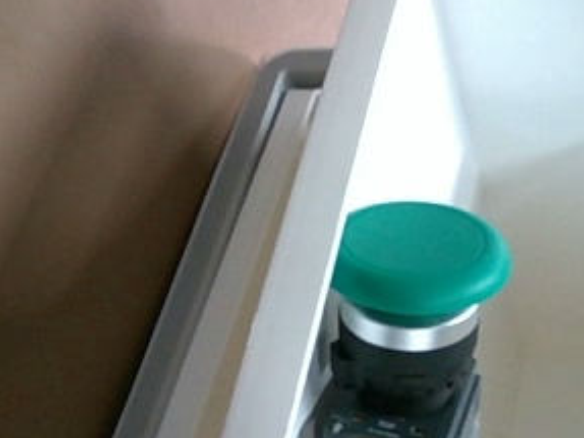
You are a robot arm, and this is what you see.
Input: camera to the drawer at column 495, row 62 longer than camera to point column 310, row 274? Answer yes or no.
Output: yes
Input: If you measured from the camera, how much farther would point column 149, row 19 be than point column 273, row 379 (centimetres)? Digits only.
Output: 10.5
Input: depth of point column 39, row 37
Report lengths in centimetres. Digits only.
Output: 20.0
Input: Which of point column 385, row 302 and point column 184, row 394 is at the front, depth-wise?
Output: point column 385, row 302
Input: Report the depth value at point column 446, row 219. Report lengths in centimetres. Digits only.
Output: 16.2
